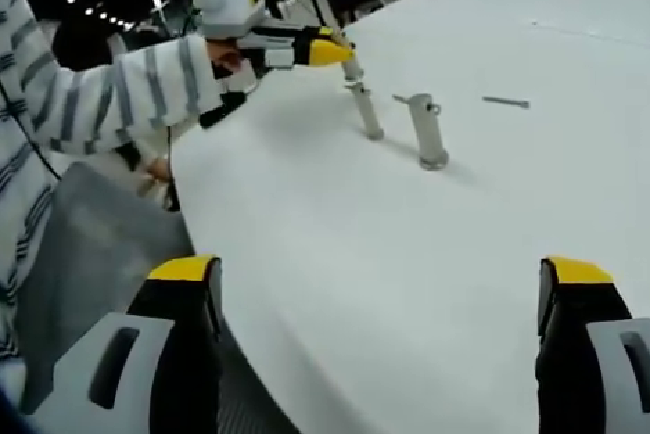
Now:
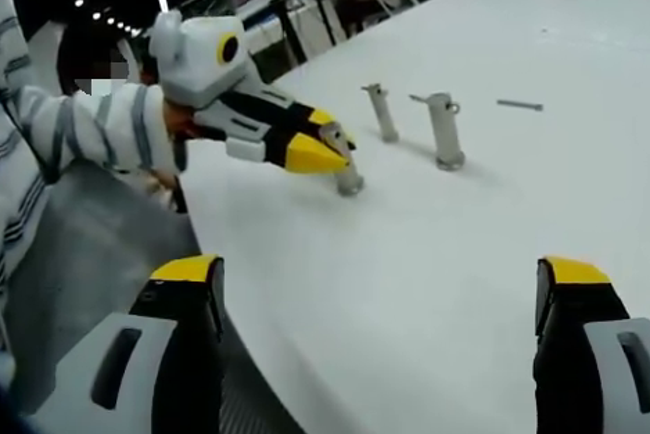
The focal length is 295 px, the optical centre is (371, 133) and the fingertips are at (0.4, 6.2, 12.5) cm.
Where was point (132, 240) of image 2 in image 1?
[129, 239]
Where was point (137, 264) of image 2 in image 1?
[134, 263]
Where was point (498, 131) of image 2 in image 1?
[484, 129]
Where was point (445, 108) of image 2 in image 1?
[426, 109]
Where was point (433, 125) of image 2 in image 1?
[414, 125]
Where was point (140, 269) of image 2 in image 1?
[137, 269]
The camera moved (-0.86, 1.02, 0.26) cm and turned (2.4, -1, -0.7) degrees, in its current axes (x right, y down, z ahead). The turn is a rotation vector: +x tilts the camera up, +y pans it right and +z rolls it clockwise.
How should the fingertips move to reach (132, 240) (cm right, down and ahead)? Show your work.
Match in image 1: (129, 239)
Lens distortion: too large to triangulate
Depth ≈ 20.6 cm
Right of the camera ≈ -23.7 cm
Down from the camera ≈ 10.6 cm
From the fingertips = (right, down, depth) − fingertips = (-23.7, 10.6, 20.6) − (0.4, 6.2, 12.5) = (-24.1, 4.4, 8.1) cm
Between the fingers? no
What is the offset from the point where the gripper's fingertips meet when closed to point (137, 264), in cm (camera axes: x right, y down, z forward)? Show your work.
Match in image 1: (134, 263)
Lens distortion: too large to triangulate
Depth ≈ 18.9 cm
Right of the camera ≈ -21.7 cm
Down from the camera ≈ 12.2 cm
From the fingertips = (right, down, depth) − fingertips = (-21.7, 12.2, 18.9) − (0.4, 6.2, 12.5) = (-22.1, 6.0, 6.4) cm
Between the fingers? no
